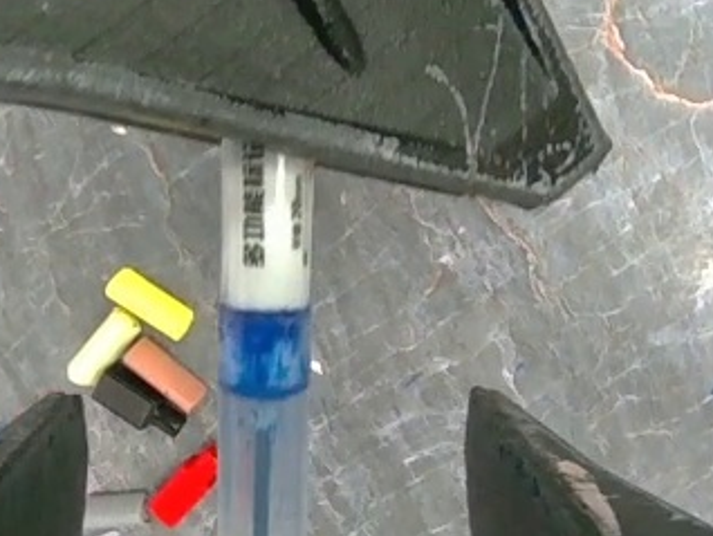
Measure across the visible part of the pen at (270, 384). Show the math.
Physical size ≈ 1.1 cm
Edges: (221, 384), (306, 385)
Size in the image = √((306 - 221)² + (385 - 384)²) = 85 px
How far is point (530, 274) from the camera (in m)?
0.310
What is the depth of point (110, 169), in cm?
34.1
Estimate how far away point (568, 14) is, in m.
0.291
